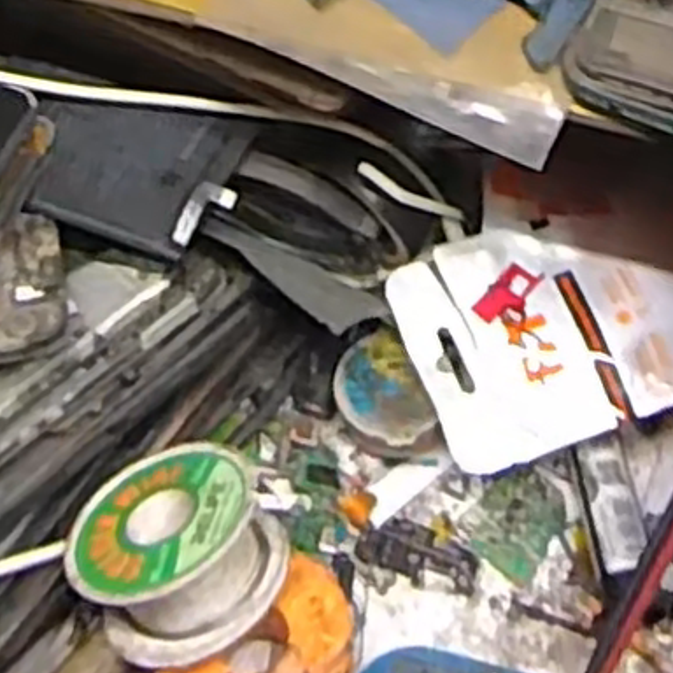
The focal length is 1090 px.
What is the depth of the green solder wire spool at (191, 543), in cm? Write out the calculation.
Endpoints: (74, 592), (253, 466)
Real span ≈ 6.1 cm
Span in the image = √((253 − 74)² + (592 − 466)²) = 219 px
Depth = focal length × real span / span in the image = 1090 × 6.1 / 219 = 30.4 cm
